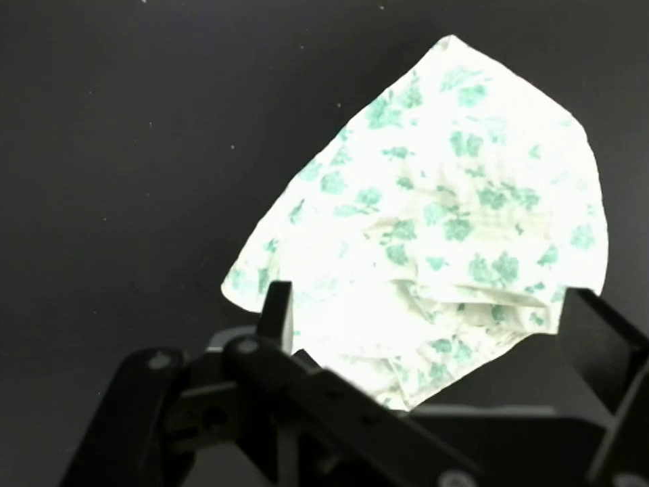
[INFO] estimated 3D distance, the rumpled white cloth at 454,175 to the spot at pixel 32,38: 201 millimetres
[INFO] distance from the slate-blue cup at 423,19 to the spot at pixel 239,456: not in this picture
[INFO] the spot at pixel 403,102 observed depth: 230 millimetres
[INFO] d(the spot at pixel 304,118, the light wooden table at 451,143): light wooden table not found
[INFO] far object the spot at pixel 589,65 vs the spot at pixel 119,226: the spot at pixel 119,226
